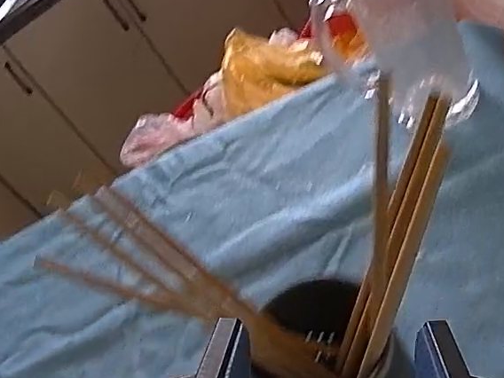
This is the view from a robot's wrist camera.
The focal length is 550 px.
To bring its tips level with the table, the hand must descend 21.9 centimetres.
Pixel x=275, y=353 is 9.6 centimetres above the table.
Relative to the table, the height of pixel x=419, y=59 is 7.4 centimetres.
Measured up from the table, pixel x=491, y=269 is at 0.0 centimetres.
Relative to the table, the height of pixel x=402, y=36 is 9.9 centimetres.
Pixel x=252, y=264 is 0.0 centimetres above the table.
